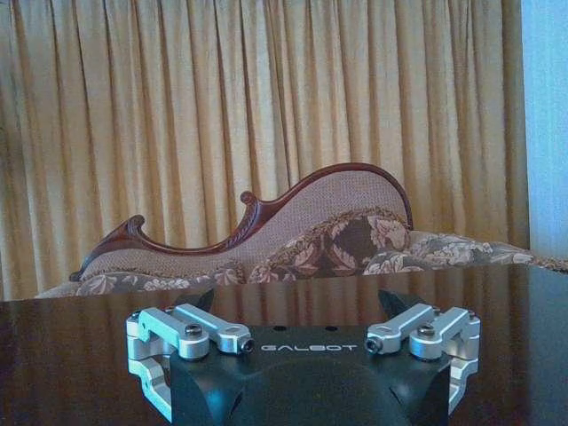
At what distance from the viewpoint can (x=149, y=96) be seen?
2.204m

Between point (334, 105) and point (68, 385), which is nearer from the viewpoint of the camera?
point (68, 385)

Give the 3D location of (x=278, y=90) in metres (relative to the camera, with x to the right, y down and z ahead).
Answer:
(-0.013, -0.795, 2.210)

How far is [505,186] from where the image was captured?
2.272m

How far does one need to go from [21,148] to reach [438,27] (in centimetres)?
278.5

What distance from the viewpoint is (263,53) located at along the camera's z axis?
2.161m

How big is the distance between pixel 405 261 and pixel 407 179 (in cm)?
136.0

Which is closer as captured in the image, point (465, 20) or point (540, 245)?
point (540, 245)

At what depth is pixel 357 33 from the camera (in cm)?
223.4

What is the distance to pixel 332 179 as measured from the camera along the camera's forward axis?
1.708 metres

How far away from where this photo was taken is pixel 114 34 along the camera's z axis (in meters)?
2.173

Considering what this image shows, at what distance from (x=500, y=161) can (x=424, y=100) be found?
0.646 metres

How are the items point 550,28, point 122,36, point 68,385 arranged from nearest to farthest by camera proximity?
point 68,385, point 550,28, point 122,36

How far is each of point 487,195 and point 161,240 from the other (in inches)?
85.80

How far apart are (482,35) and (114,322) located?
107.53 inches

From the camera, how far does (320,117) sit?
2284 mm

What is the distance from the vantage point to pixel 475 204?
2316 millimetres

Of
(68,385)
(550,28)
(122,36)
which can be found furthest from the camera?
(122,36)

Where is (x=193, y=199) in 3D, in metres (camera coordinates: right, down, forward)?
(-0.557, -0.105, 2.220)

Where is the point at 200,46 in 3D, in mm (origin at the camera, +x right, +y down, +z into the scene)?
(-510, -1076, 2195)

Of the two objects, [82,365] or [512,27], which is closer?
[82,365]

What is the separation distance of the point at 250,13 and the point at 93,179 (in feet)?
4.773

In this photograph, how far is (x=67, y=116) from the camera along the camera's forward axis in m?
2.183
